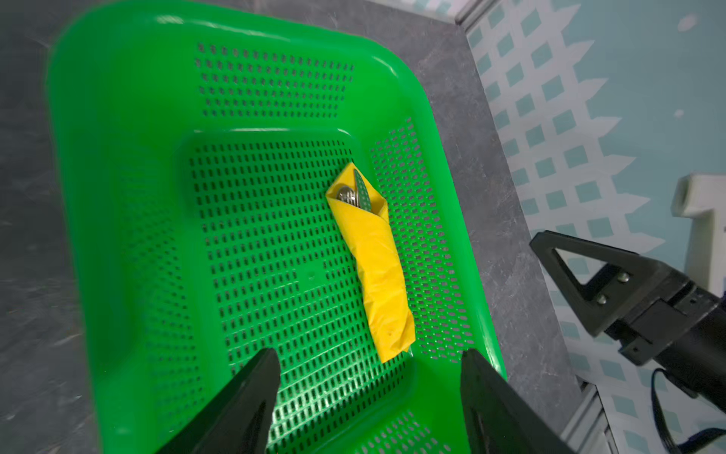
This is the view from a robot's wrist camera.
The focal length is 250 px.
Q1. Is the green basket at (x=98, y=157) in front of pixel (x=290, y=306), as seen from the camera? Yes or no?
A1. Yes.

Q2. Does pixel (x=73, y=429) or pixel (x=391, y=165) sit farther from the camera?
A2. pixel (x=391, y=165)

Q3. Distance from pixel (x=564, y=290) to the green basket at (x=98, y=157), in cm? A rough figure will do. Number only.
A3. 33

